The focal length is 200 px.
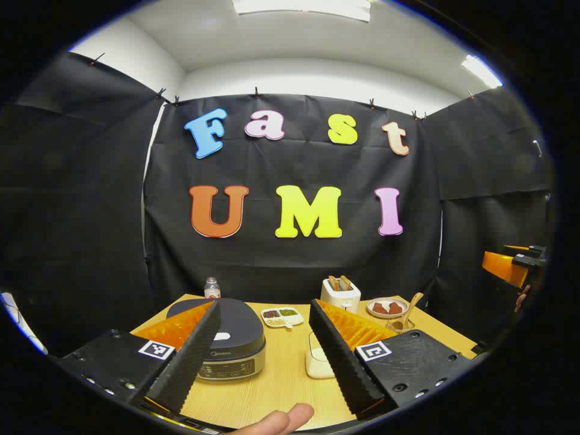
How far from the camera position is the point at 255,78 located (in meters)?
1.062

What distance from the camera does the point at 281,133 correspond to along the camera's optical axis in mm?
965

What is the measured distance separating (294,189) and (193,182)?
53.0cm

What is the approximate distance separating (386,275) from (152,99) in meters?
1.798

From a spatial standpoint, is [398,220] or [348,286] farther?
[398,220]

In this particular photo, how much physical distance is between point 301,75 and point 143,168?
132.3 centimetres

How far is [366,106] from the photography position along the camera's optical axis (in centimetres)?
99.9

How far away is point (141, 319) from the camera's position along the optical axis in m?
0.711

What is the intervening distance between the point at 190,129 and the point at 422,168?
1371 mm

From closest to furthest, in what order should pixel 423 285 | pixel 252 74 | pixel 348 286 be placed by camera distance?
pixel 348 286 → pixel 423 285 → pixel 252 74

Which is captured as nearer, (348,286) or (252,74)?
(348,286)

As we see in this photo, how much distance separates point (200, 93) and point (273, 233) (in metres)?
1.235

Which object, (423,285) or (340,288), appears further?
(423,285)

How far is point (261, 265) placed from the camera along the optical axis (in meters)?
0.910

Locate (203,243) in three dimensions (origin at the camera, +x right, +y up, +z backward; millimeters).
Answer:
(-430, -151, -893)

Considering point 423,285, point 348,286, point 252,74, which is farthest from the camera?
point 252,74

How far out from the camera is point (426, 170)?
876mm

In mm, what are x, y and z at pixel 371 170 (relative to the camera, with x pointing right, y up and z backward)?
(445, 283, -950)

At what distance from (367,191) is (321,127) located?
0.482 m

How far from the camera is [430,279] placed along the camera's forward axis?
791 mm

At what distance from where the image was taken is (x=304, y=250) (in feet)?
3.069

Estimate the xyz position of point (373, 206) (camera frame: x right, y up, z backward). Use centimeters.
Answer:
(43.3, 6.2, -93.2)

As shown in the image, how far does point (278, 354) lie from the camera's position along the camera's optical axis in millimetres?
424
